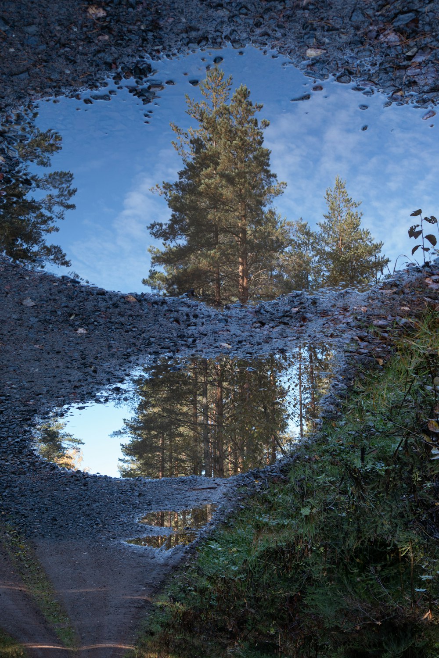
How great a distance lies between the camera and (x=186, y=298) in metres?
7.35

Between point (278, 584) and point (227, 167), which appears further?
point (227, 167)

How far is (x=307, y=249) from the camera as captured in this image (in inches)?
450

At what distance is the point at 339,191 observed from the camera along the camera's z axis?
473 inches

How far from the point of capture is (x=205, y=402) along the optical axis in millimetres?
5250

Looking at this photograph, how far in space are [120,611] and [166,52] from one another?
7575 millimetres

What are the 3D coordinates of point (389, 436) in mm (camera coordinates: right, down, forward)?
(1243, 785, 3016)

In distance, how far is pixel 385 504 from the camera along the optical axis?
270 centimetres

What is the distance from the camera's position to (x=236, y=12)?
6.38 meters

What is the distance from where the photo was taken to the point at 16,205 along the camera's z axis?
24.7 feet

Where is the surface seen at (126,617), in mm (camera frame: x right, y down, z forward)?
(-769, 2395, 3418)

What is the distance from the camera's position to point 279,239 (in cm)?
1173

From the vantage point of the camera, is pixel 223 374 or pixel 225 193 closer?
pixel 223 374

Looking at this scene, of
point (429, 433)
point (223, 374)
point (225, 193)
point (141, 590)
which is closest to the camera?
point (429, 433)

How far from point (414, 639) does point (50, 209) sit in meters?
7.89

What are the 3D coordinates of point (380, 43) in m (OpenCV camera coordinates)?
(2.43, -4.31, 6.22)

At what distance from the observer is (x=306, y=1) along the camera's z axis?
6.14 meters

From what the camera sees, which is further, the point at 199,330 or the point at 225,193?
the point at 225,193

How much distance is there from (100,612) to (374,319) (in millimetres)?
4669

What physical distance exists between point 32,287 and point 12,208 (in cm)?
194

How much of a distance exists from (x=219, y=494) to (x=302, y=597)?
6.38 feet

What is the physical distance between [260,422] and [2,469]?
2.97 m

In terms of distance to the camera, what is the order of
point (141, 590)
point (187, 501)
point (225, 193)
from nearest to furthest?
point (141, 590), point (187, 501), point (225, 193)
